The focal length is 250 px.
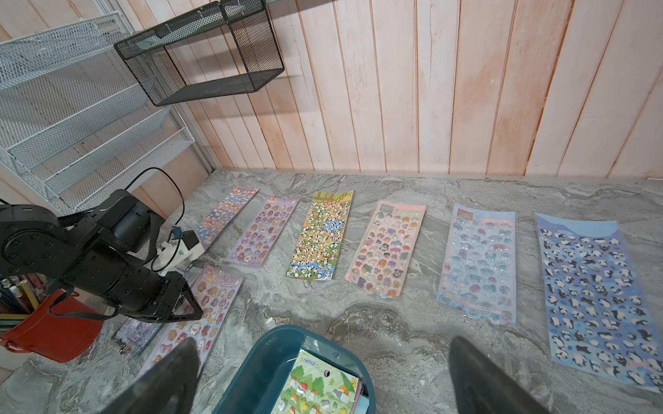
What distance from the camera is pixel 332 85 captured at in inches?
22.58

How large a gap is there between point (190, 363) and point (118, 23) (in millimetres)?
840

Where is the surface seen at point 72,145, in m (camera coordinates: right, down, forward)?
(-0.583, -0.128, 0.552)

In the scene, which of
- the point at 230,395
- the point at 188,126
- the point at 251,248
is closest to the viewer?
the point at 230,395

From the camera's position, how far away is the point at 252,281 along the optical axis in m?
0.496

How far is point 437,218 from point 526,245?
5.39 inches

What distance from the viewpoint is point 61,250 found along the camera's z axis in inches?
10.84

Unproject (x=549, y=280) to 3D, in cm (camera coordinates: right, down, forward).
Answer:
(30.0, 9.5, 35.4)

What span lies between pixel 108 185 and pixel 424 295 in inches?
29.07

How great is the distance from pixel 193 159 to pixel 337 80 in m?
0.537

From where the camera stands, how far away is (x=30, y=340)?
16.53 inches

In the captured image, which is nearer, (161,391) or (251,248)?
(161,391)

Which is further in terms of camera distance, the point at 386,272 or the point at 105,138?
the point at 105,138

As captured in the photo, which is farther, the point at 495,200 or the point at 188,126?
the point at 188,126

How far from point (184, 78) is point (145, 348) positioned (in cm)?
63.4

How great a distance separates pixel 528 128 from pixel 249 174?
70.6cm

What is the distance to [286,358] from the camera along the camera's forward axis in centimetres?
35.5

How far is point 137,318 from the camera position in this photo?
377 millimetres

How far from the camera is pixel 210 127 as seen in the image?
823 mm

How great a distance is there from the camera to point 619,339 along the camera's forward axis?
295mm

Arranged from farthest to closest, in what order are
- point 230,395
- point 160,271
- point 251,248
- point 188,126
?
point 188,126, point 251,248, point 160,271, point 230,395

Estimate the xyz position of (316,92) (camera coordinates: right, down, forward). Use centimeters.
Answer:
(-3.7, -25.3, 60.1)

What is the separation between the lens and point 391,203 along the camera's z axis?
0.545m
